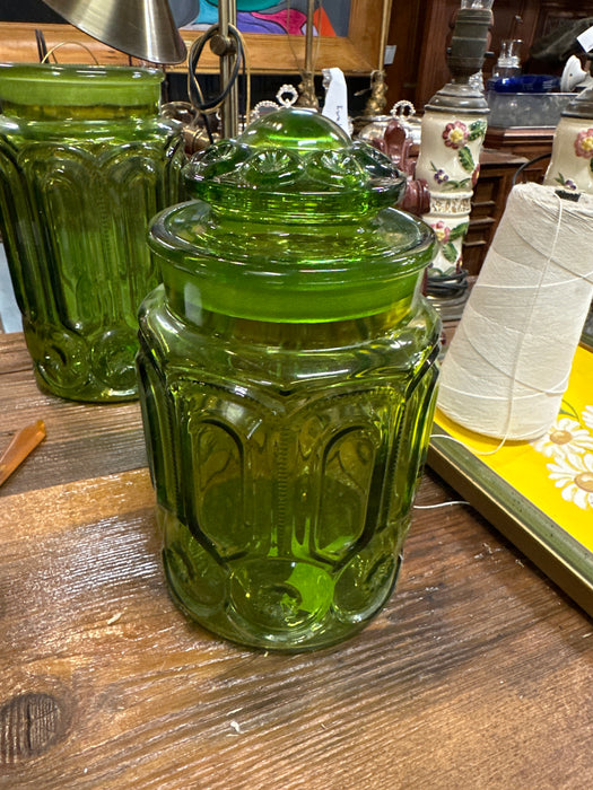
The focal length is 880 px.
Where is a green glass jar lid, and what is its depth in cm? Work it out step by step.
Pixel: (290, 264)
Opposite edges: (162, 262), (428, 264)
Span in the image = sqrt((428 - 162)^2 + (264 - 262)^2) = 266 px
Physical span: about 10.8 cm
Distance = focal length * physical span / span in the image = 880 * 10.8 / 266 = 35.7 cm
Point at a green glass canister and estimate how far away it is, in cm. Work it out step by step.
Pixel: (287, 385)
Opposite edges: (278, 647), (296, 110)
Span in the image = sqrt((296 - 278)^2 + (647 - 110)^2) = 537 px
Physical span: about 23.2 cm
Distance = focal length * physical span / span in the image = 880 * 23.2 / 537 = 38.0 cm
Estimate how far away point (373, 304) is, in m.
0.361
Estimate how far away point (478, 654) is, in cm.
41.7
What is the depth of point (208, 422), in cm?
38.4
